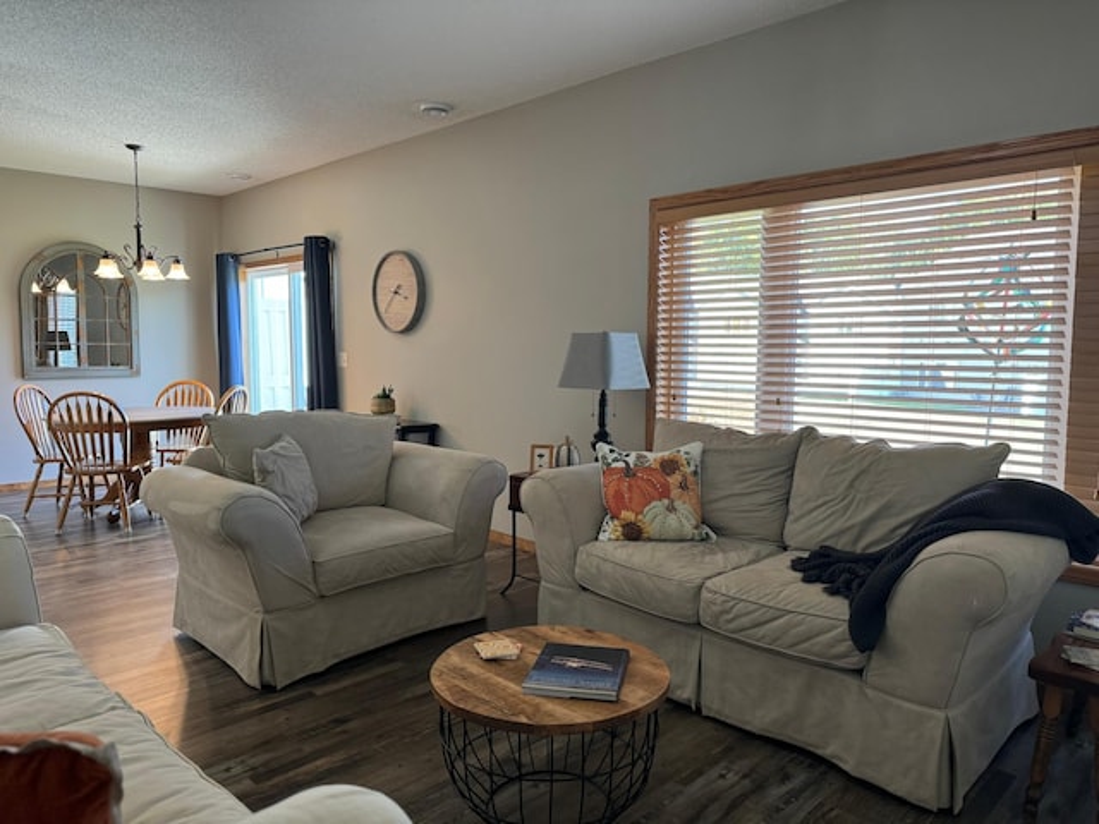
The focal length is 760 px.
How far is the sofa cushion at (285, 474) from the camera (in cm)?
303.9
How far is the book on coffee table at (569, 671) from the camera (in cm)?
184.1
